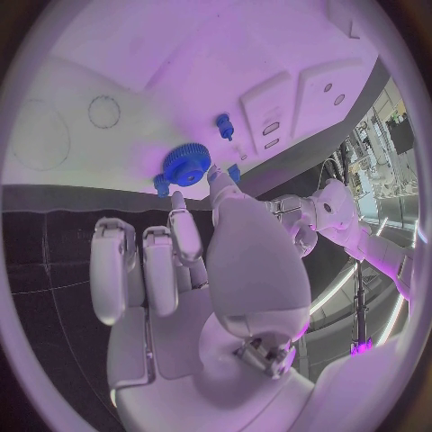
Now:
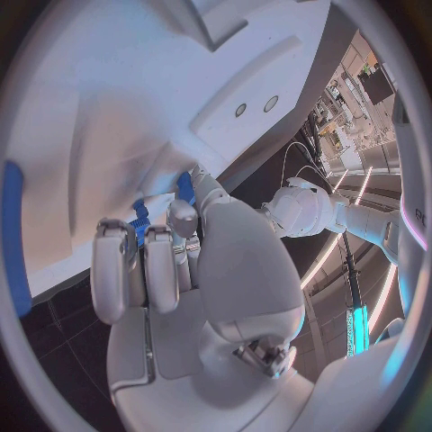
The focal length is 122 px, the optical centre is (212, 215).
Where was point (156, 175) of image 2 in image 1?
[264, 92]
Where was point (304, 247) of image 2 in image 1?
[313, 278]
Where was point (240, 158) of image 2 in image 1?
[293, 149]
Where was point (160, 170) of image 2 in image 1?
[270, 90]
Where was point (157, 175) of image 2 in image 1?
[265, 94]
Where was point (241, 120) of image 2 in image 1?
[322, 98]
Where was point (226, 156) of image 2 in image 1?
[296, 130]
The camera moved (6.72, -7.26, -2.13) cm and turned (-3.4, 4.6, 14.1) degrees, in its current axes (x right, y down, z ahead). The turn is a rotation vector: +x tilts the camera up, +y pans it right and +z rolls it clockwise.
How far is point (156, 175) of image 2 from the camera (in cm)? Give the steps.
Match in image 1: (264, 92)
Lens distortion: too large to triangulate
Depth by eye ~ 10.0 cm
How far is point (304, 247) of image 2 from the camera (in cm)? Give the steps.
Match in image 1: (313, 278)
Lens distortion: too large to triangulate
Depth by eye ~ 104.1 cm
